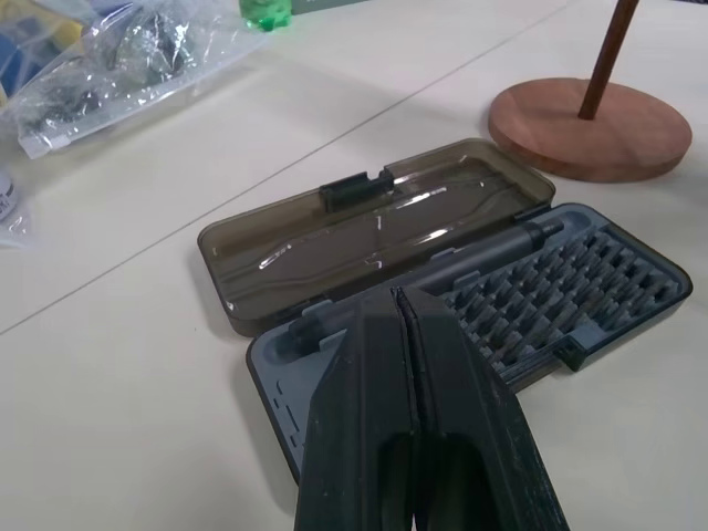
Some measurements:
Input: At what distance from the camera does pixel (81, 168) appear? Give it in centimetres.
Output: 34.0cm
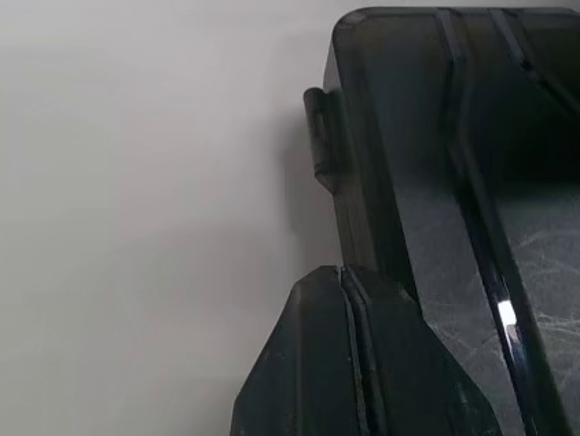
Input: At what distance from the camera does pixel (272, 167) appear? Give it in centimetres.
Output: 13.5cm
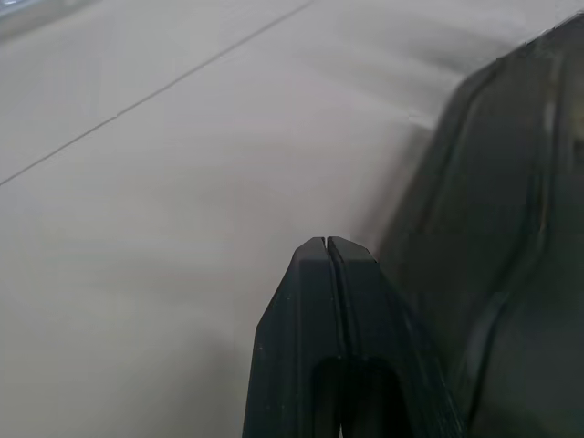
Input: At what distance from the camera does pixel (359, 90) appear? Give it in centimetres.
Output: 24.3cm
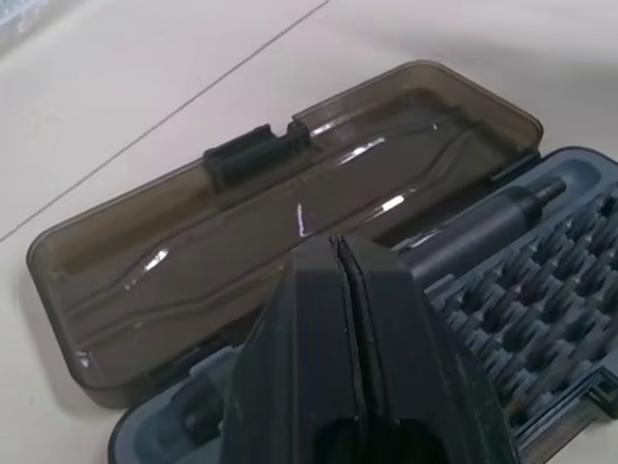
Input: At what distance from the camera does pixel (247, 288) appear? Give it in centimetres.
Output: 19.9cm
